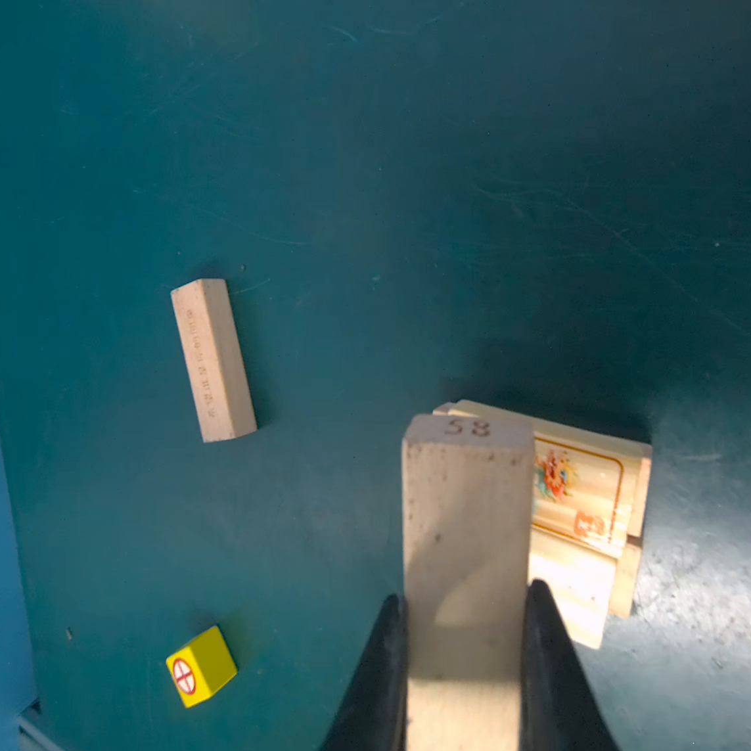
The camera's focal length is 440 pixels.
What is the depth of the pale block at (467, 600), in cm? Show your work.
Actual size ≈ 2.3 cm
Edges: (407, 598), (524, 602)
Size in the image = √((524 - 407)² + (602 - 598)²) = 117 px
Distance = focal length · actual size / size in the image = 440 · 2.3 / 117 = 8.6 cm
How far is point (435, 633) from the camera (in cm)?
8.6
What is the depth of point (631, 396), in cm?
14.7
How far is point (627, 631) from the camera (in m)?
0.157
